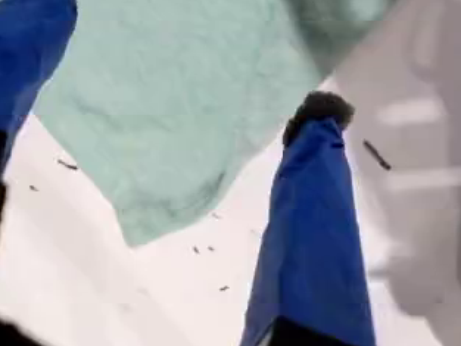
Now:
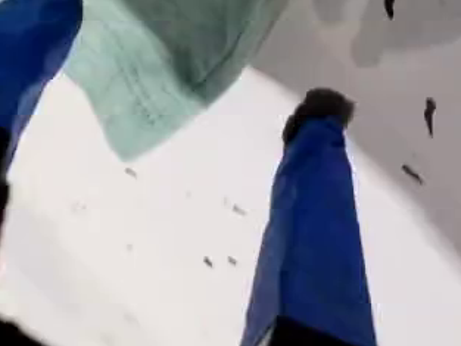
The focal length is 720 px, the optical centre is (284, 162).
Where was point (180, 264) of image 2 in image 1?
[174, 244]
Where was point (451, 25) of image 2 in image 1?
[345, 93]
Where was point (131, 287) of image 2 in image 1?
[137, 263]
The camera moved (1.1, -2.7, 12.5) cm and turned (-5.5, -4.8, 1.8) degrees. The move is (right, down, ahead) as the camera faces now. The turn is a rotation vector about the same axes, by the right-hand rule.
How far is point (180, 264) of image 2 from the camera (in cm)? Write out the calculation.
Match in image 1: (174, 244)
Lens distortion: small
Without the rotation = (174, 244) rotated by (5.5, 4.8, -1.8) degrees = (237, 176)
Disparity in y = 176 - 264 = -88 px
Pixels from centre = 176 - 162 = 14 px
Depth = (focal length * move down - pixels from centre * move ahead) / disparity = (720 * (-2.7) - 14 * 12.5) / (-88) = (-1944 - 175) / (-88) = -2119 / (-88) = 24.1 cm
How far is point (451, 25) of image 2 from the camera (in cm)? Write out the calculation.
Match in image 1: (345, 93)
Lens distortion: small
Without the rotation = (345, 93) rotated by (5.5, 4.8, -1.8) degrees = (404, 18)
Disparity in x = 404 - 451 = -47 px
Pixels from centre = 404 - 284 = 120 px
Depth = (focal length * move right - pixels from centre * move ahead) / disparity = (720 * 1.1 - 120 * 12.5) / (-47) = (792 - 1500) / (-47) = -708 / (-47) = 15.1 cm
